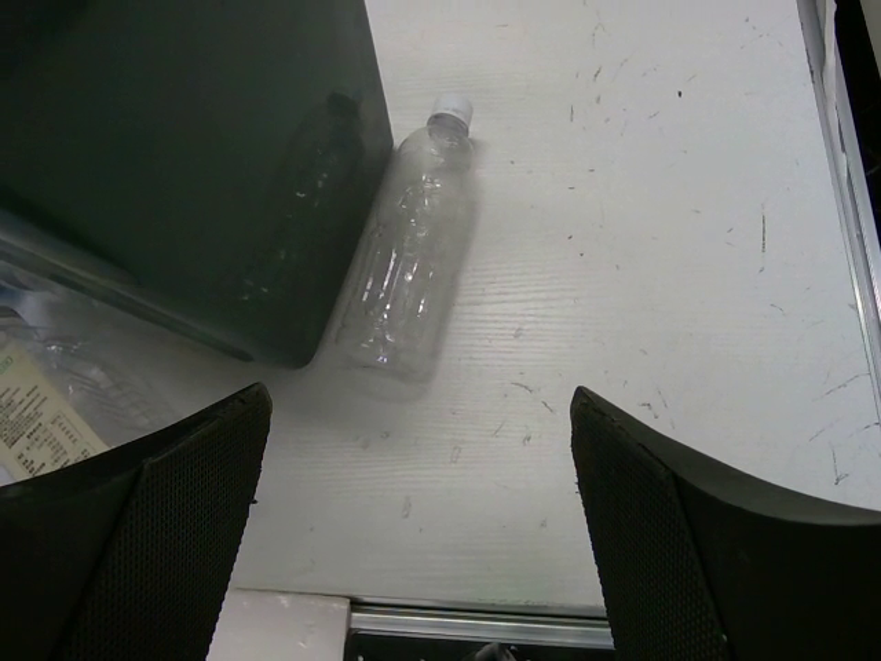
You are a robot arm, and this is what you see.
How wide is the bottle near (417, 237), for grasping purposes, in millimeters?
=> 77 millimetres
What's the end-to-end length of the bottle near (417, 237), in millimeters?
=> 214 millimetres
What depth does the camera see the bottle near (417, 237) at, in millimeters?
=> 419 millimetres
